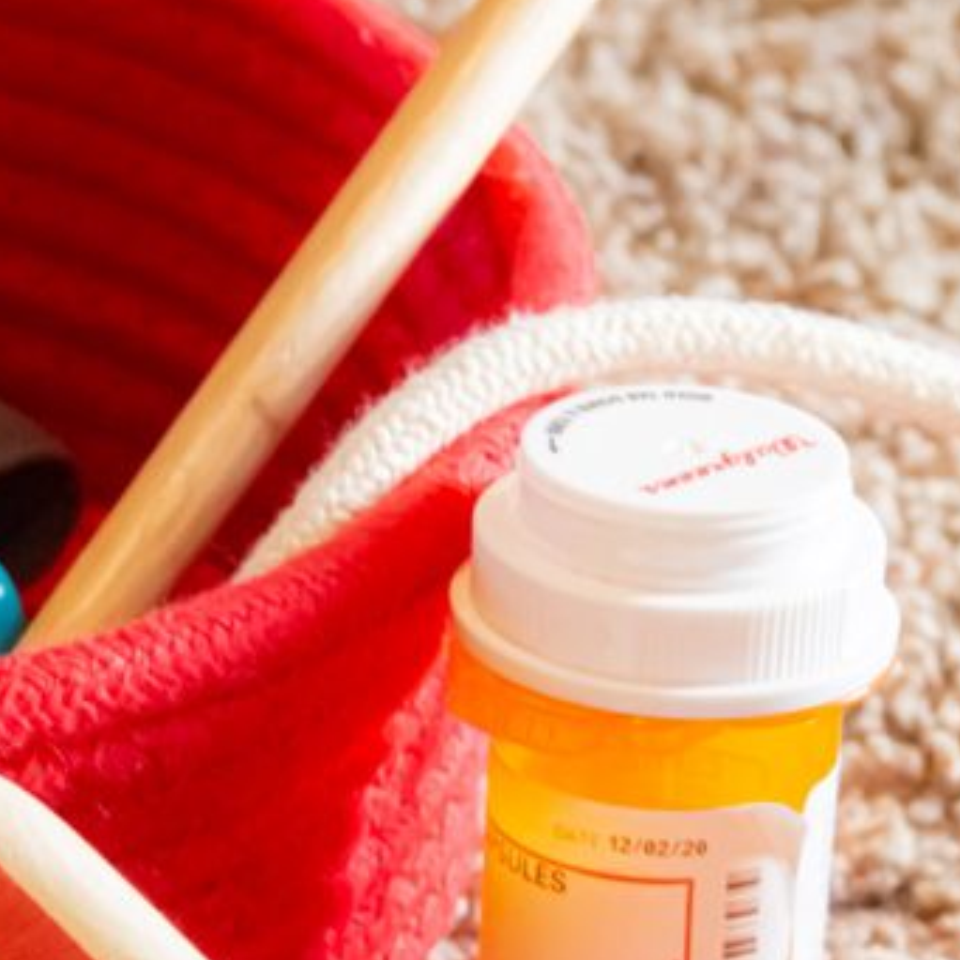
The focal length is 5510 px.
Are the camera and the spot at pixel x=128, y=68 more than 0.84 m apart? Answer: no
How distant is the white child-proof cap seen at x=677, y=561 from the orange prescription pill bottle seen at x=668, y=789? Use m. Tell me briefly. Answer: approx 0.021 m
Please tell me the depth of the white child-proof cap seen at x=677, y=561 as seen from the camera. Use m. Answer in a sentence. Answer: The depth is 0.464 m.
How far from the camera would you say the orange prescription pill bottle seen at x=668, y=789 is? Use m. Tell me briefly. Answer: 0.472 m.
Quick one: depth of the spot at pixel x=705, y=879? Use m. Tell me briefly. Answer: Maybe 0.474 m.
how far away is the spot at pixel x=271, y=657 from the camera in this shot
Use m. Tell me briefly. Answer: Roughly 0.461 m.
